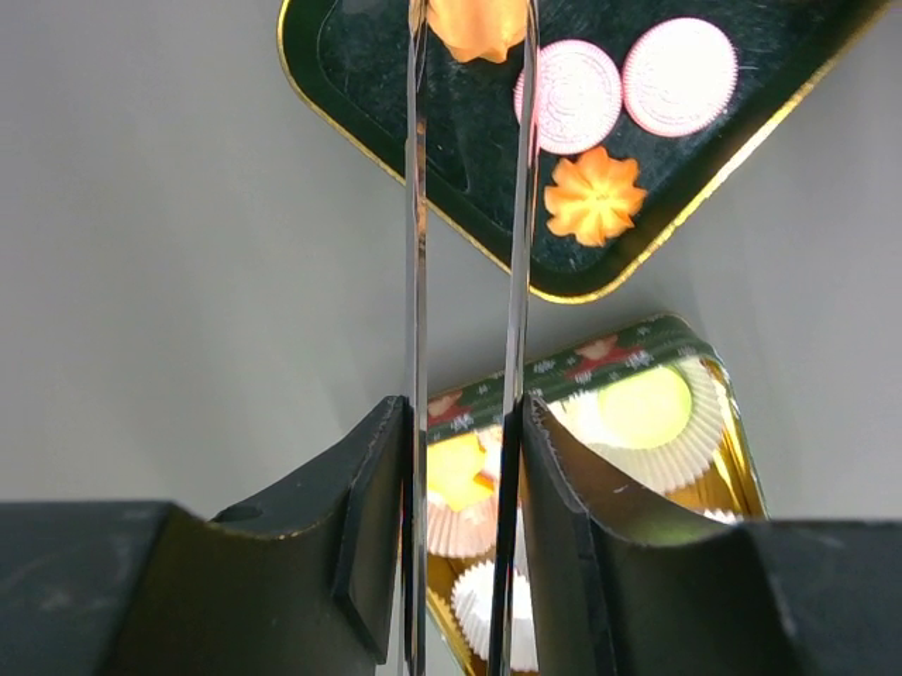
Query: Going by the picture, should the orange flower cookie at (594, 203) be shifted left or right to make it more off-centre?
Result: right
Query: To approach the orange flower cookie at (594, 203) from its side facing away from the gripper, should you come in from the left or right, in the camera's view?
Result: right
